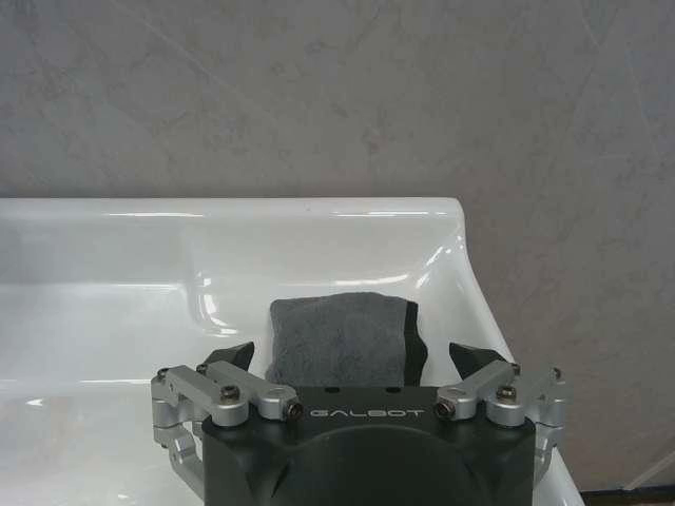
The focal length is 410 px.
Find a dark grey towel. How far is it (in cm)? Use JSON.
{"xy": [345, 339], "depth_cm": 24.7}
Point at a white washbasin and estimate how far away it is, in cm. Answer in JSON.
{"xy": [120, 289], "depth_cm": 33.6}
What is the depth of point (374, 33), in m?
0.264
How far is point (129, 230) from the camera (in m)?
0.312
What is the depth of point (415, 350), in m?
0.244
